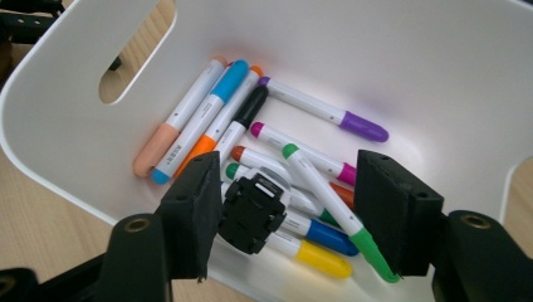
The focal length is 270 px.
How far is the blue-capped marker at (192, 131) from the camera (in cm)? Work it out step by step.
Actual size ≈ 13.6 cm
Edge pixels: (155, 181), (245, 61)
Apparent size = √((245 - 155)² + (181 - 61)²) = 150 px
Depth = focal length · actual size / apparent size = 270 · 13.6 / 150 = 24.5 cm
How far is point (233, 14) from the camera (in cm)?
22.6
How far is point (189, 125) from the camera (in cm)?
23.3
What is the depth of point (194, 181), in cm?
7.9
